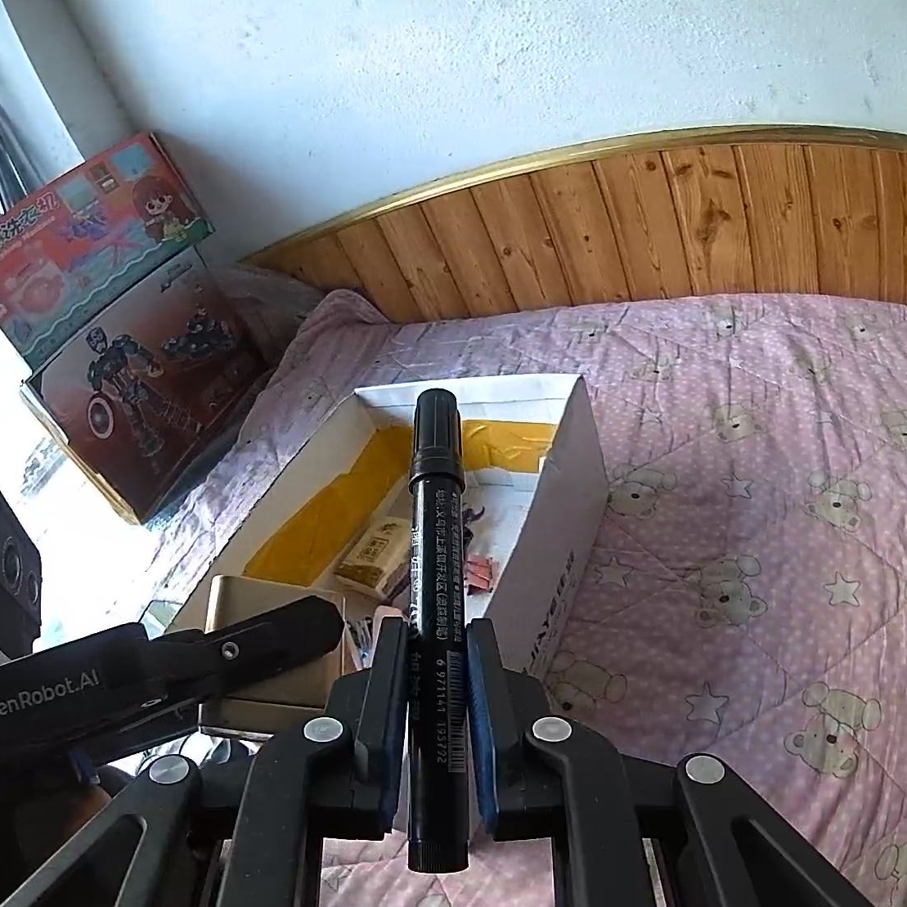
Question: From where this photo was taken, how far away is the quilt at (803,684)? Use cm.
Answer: 23.4 cm.

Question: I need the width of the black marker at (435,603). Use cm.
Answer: 1.3 cm.

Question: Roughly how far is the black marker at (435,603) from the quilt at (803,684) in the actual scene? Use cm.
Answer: 27.0 cm.

